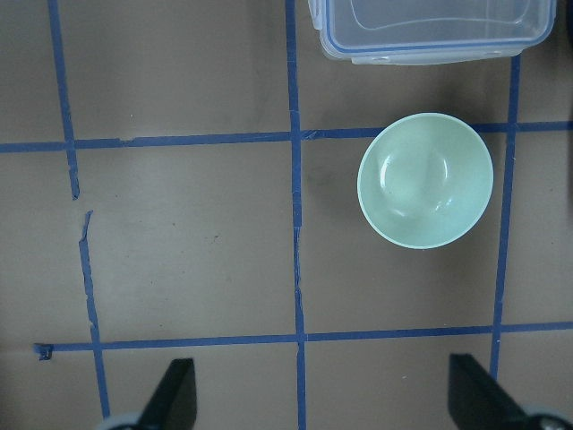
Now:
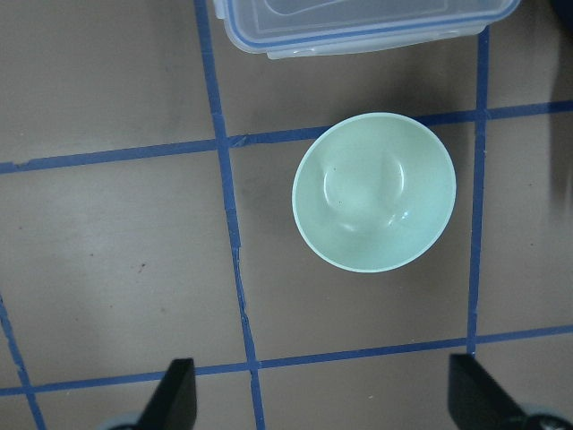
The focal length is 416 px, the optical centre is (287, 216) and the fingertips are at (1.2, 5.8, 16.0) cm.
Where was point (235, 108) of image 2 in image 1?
[310, 107]
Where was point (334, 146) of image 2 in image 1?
[391, 142]
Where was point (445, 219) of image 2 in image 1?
[482, 207]
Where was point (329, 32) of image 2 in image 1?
[402, 45]
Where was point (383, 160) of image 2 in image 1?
[430, 157]
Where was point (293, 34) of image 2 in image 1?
[374, 44]
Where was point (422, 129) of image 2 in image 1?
[466, 129]
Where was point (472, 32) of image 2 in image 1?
[510, 54]
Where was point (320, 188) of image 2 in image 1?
[377, 177]
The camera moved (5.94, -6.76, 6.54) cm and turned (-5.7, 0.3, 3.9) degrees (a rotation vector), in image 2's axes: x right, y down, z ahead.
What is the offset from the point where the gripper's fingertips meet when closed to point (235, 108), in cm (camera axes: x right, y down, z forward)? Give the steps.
Match in image 1: (310, 107)
Lens distortion: small
With the camera's turn undone = (310, 107) rotated by (5.7, -0.3, -3.9) degrees = (299, 60)
Shift in x = 299 − 235 = 64 px
Pixels from centre = 299 − 287 = 12 px
Depth = (focal length × move right − pixels from centre × move ahead) / shift = (416 × 5.94 − 12 × 6.54) / 64 = (2471.04 − 78.48) / 64 = 2392.56 / 64 = 37.4 cm
Right of the camera = (x − centre x) × depth / focal length = (235 − 287) × 37.4 / 416 = -4.7 cm
Down from the camera = (y − centre y) × depth / focal length = (108 − 216) × 37.4 / 416 = -9.7 cm
From the fingertips = (right, down, depth) − fingertips = (-4.7, -9.7, 37.4) − (1.2, 5.8, 16.0) = (-5.9, -15.5, 21.4) cm
Between the fingers? no
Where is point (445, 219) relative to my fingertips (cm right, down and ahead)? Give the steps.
Match in image 1: (482, 207)
Lens distortion: small
With the camera's turn undone = (482, 207) rotated by (5.7, -0.3, -3.9) degrees = (479, 152)
Shift in y = 152 − 219 = -67 px
Pixels from centre = 152 − 216 = -64 px
Depth = (focal length × move down − pixels from centre × move ahead) / shift = (416 × (-6.76) − (-64) × 6.54) / (-67) = (-2812.16 − (-418.56)) / (-67) = -2393.6 / (-67) = 35.7 cm
Right of the camera = (x − centre x) × depth / focal length = (445 − 287) × 35.7 / 416 = 13.6 cm
Down from the camera = (y − centre y) × depth / focal length = (219 − 216) × 35.7 / 416 = 0.3 cm
From the fingertips = (right, down, depth) − fingertips = (13.6, 0.3, 35.7) − (1.2, 5.8, 16.0) = (12.4, -5.5, 19.7) cm
Between the fingers? no
